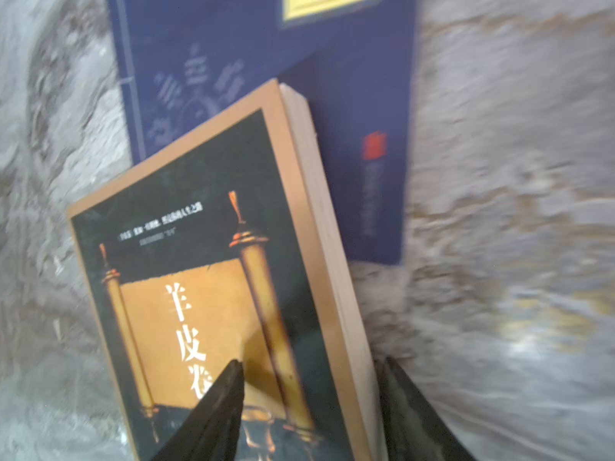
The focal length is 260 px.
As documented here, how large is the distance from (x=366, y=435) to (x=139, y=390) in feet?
0.388

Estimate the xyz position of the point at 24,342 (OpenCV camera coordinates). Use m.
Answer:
(-0.252, 0.094, 0.238)

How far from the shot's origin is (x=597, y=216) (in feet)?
0.226

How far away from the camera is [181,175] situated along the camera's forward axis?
9.9cm

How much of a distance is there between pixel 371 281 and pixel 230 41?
10.5cm

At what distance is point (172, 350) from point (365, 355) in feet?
0.280

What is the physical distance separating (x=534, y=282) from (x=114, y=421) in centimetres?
25.6

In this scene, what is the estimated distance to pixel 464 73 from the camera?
0.079m

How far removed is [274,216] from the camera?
8.2 centimetres

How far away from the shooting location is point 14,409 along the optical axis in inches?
10.40

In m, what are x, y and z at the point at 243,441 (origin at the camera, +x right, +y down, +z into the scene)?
(-0.025, 0.078, 0.103)

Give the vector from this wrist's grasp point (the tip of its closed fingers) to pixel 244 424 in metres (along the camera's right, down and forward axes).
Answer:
(-0.028, 0.021, 0.006)

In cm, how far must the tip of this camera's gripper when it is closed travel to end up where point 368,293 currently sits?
3.4

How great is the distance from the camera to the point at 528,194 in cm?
7.5

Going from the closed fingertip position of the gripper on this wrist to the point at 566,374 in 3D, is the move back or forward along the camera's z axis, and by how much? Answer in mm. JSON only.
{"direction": "back", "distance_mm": 21}

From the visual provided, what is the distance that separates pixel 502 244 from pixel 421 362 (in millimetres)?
47

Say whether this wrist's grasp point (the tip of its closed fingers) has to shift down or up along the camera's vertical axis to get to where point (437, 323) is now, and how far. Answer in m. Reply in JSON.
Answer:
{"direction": "up", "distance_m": 0.019}

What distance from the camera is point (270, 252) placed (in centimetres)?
8.5

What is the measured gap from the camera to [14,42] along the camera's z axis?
0.637ft

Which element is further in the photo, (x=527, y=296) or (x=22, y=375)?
(x=22, y=375)

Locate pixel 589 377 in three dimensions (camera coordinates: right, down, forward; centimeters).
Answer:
(8.1, 3.9, 7.3)

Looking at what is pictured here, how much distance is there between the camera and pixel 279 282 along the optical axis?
0.085 metres

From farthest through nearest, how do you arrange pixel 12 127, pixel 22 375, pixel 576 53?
pixel 22 375
pixel 12 127
pixel 576 53

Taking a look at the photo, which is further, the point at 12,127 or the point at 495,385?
the point at 12,127

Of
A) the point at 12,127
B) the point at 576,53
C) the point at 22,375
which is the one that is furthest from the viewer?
the point at 22,375

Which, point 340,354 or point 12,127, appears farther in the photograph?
point 12,127

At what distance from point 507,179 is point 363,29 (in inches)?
2.52
